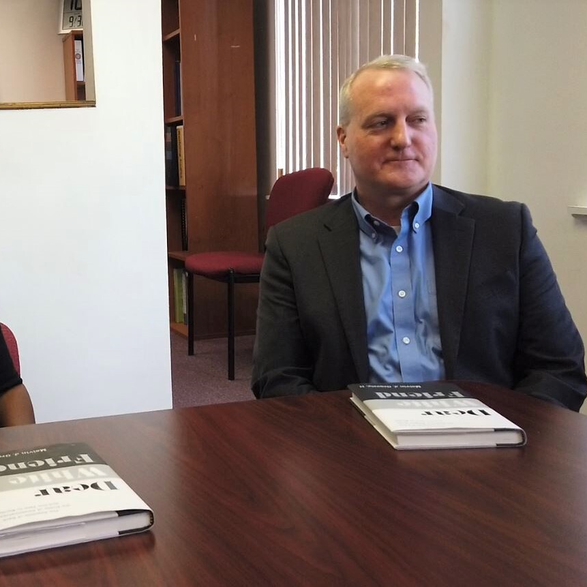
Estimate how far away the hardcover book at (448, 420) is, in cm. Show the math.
Edges: (349, 386), (525, 442)
Actual size ≈ 26.3 cm
Size in pixels = √((525 - 349)² + (442 - 386)²) = 185 px
Focal length ≈ 830 px
Depth = focal length × actual size / size in pixels = 830 × 26.3 / 185 = 118.0 cm
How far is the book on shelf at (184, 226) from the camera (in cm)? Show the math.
Edges: (184, 197), (185, 248)
Actual size ≈ 34.4 cm
Size in pixels = √((185 - 184)² + (248 - 197)²) = 51 px
Depth = focal length × actual size / size in pixels = 830 × 34.4 / 51 = 559.8 cm
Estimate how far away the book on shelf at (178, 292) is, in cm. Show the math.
Edges: (178, 268), (179, 324)
Actual size ≈ 37.1 cm
Size in pixels = √((179 - 178)² + (324 - 268)²) = 56 px
Depth = focal length × actual size / size in pixels = 830 × 37.1 / 56 = 549.9 cm
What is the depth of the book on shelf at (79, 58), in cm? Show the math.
Edges: (78, 39), (80, 81)
Actual size ≈ 26.5 cm
Size in pixels = √((80 - 78)² + (81 - 39)²) = 42 px
Depth = focal length × actual size / size in pixels = 830 × 26.5 / 42 = 523.7 cm
